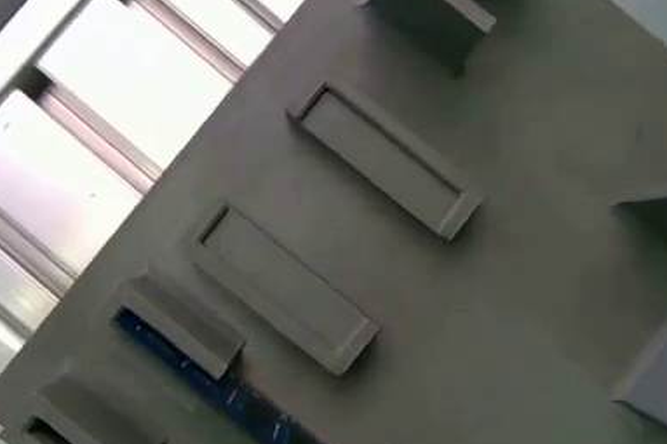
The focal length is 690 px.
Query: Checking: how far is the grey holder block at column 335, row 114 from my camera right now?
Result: 19.1 cm
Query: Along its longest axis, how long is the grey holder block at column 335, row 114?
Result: 5.5 cm
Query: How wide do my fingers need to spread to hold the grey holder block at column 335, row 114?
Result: 1.8 cm
